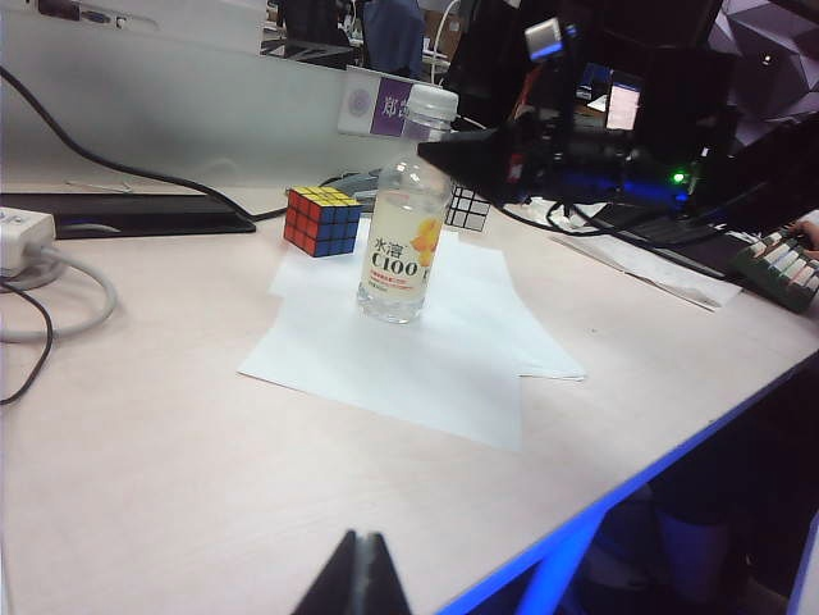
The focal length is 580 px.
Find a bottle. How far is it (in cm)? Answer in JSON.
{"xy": [413, 195], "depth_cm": 47.7}
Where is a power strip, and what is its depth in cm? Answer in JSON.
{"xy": [27, 231], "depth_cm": 42.2}
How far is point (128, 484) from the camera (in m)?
0.301
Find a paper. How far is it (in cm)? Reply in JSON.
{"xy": [444, 372], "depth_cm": 47.7}
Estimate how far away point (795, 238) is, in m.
1.213
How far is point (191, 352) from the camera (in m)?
0.415
